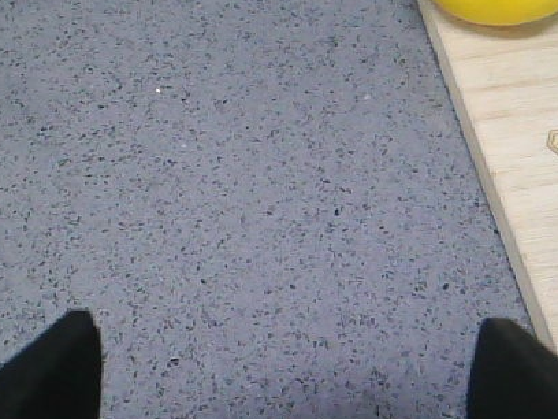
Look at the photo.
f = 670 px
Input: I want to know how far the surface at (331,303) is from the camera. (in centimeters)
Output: 31.0 centimeters.
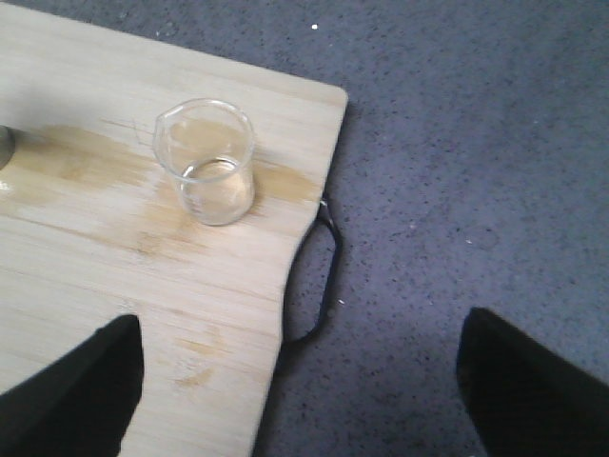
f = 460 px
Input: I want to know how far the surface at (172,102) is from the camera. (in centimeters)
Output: 30.8 centimeters.
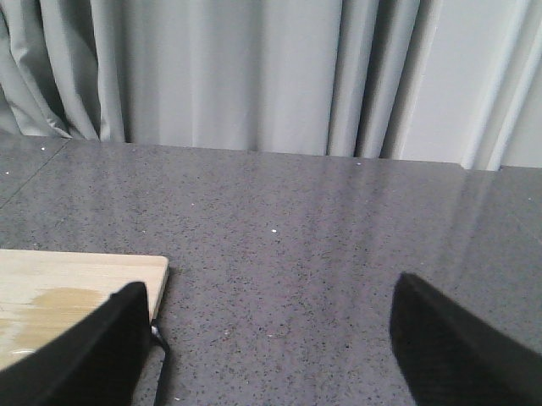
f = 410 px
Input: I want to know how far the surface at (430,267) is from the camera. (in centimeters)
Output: 47.2 centimeters.
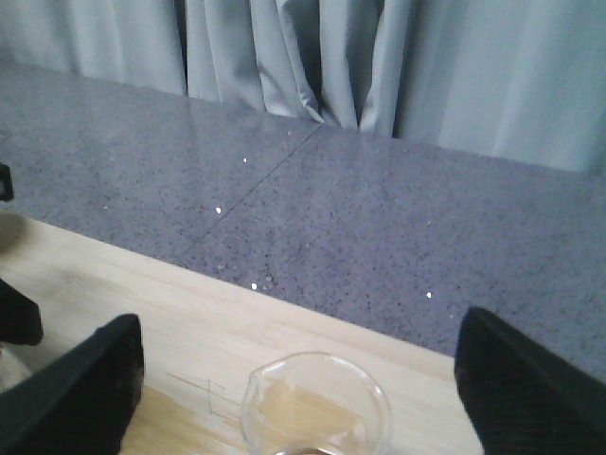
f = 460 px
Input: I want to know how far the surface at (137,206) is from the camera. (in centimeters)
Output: 39.5 centimeters.
